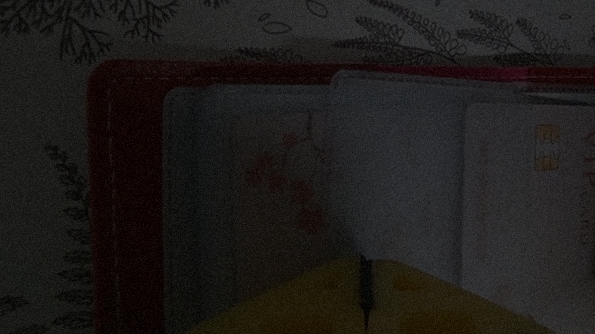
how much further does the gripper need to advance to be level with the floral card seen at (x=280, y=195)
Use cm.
0.5 centimetres
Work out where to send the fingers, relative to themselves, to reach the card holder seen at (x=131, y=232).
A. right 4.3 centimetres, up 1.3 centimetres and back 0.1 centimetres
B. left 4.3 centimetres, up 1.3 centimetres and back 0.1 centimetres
B
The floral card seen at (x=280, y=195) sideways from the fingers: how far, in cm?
left 1.6 centimetres
